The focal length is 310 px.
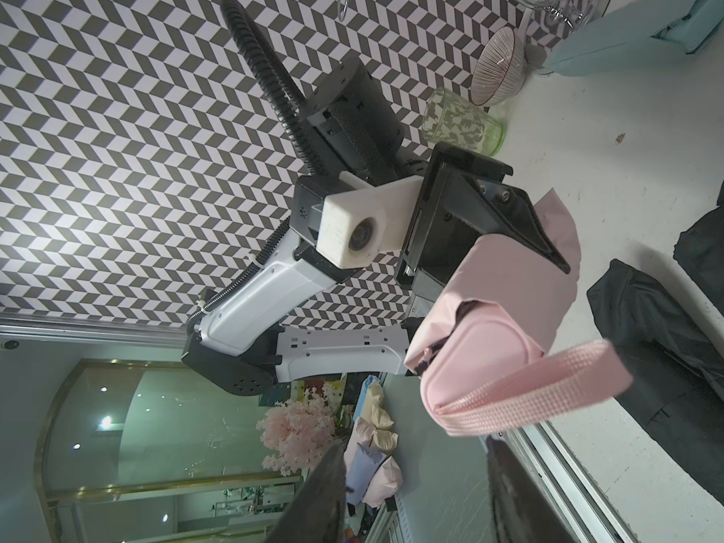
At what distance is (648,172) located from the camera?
1.007 ft

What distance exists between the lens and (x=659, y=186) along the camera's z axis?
29.6cm

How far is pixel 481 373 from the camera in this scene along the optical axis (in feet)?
0.325

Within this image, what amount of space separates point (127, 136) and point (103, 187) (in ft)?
0.322

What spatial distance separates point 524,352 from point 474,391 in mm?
20

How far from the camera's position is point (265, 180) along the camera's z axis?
2.018 ft

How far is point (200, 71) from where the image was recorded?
52.3cm

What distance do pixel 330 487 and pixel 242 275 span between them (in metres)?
0.281

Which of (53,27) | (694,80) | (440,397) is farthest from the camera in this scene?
(53,27)

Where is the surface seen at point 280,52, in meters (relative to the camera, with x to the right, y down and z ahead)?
(-0.128, -0.331, 0.527)

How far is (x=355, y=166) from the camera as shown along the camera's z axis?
0.227 meters

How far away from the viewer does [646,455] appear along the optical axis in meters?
0.270

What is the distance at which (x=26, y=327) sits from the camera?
650 mm

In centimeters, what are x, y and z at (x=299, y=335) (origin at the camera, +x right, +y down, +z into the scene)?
(-8.2, 8.3, 43.4)

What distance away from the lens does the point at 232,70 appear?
52.8 cm

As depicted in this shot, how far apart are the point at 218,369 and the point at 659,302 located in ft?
1.531

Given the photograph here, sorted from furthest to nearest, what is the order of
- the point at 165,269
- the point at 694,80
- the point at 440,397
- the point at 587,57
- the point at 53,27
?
the point at 165,269, the point at 53,27, the point at 587,57, the point at 694,80, the point at 440,397

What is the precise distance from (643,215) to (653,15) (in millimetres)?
190

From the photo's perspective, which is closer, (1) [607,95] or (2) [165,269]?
(1) [607,95]

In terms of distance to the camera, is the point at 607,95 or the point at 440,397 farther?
the point at 607,95

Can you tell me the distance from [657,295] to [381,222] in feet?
0.918

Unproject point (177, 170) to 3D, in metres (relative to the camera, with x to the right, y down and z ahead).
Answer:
(-0.318, -0.165, 0.582)

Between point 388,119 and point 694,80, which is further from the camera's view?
point 694,80
